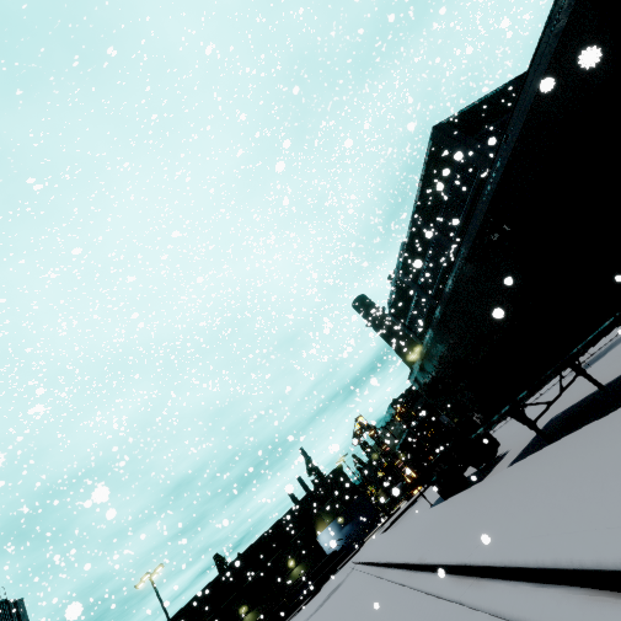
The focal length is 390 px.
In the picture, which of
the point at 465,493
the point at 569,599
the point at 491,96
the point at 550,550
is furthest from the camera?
the point at 491,96

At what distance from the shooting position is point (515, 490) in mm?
6949

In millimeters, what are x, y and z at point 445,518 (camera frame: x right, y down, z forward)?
(3607, 5468, 11038)

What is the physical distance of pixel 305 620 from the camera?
95.9 ft

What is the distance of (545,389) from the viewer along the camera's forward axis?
1817cm

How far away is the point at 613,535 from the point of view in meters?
3.02

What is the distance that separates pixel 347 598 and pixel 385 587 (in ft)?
25.2

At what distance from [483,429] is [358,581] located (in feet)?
43.6

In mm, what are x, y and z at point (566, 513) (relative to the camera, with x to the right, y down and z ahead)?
(2619, 2046, 4243)

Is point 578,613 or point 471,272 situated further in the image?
point 471,272

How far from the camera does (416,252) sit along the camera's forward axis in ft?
117

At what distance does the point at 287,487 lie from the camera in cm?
799

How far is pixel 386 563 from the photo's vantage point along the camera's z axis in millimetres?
14245

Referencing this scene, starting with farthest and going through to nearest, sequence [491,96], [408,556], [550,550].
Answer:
[491,96] > [408,556] > [550,550]

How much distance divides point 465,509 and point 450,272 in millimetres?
5514

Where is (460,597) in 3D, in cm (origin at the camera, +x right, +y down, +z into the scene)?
(202, 382, 566)

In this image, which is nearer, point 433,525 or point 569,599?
point 569,599

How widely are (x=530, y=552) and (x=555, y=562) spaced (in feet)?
1.89

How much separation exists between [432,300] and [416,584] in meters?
31.4

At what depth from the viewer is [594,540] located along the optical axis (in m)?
3.19

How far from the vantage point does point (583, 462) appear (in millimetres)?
5099

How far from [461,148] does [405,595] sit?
24.2 meters

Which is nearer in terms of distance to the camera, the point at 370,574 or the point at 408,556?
the point at 408,556
